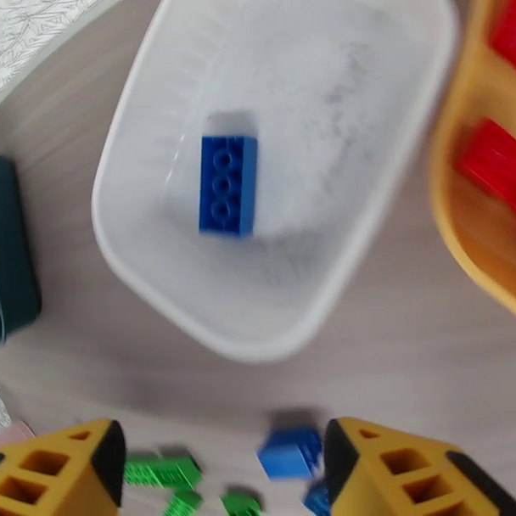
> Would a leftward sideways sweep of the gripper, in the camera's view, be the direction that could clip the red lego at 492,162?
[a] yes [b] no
[b]
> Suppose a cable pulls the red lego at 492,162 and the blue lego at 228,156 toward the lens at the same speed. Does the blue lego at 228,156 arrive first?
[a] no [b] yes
[a]
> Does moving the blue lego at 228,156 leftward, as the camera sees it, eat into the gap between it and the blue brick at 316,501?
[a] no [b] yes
[a]
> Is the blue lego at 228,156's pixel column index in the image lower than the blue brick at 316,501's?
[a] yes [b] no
[a]
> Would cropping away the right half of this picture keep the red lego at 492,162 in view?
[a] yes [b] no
[b]
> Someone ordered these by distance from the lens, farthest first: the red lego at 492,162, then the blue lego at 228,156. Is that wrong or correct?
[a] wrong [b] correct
[a]
